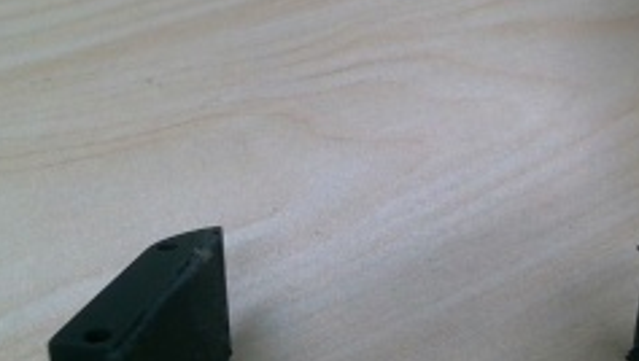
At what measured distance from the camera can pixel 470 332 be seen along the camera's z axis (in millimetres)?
100

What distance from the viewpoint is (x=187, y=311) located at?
7.9 cm

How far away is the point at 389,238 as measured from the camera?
0.113 m

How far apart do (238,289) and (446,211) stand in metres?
0.043

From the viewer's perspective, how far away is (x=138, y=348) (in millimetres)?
67

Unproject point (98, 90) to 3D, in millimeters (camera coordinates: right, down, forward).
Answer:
(-49, -20, 141)

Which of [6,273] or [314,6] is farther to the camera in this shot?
[314,6]

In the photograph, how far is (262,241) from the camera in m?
0.115

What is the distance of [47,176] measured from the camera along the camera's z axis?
12.9 centimetres

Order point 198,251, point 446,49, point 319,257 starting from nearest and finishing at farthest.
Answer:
point 198,251, point 319,257, point 446,49

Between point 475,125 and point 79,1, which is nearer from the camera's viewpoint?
point 475,125

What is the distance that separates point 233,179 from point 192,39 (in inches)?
1.66

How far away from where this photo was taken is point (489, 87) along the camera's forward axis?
131 millimetres

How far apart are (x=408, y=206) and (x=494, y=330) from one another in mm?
30

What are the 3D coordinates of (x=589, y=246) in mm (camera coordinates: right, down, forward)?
(52, 13, 107)

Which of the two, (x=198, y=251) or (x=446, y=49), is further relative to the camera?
(x=446, y=49)

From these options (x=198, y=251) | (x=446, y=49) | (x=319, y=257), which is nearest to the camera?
(x=198, y=251)

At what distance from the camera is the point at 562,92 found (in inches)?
5.03

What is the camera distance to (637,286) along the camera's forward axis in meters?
0.102

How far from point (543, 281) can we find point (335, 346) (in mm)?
40

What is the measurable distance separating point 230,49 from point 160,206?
0.142 feet

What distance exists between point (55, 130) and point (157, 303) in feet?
0.254

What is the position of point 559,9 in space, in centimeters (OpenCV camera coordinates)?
(5.9, -4.2, 14.2)
